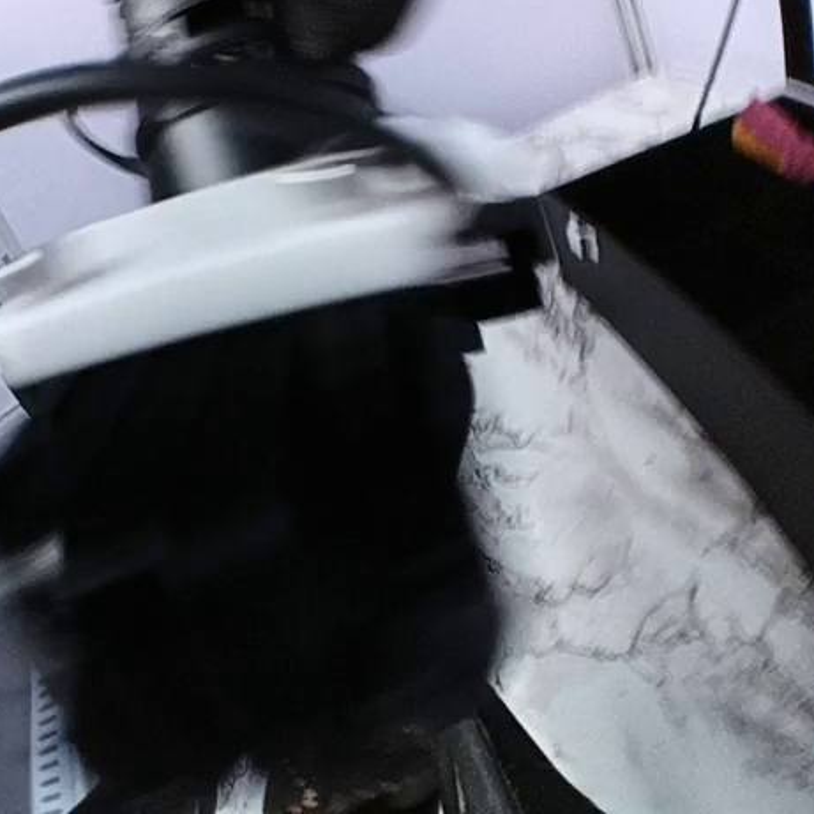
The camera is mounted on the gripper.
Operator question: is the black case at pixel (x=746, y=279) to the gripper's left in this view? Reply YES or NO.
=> NO
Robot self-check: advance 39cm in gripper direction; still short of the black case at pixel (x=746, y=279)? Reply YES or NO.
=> NO
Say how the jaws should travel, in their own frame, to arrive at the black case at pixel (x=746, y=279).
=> right 23.1cm, up 2.1cm and forward 20.6cm
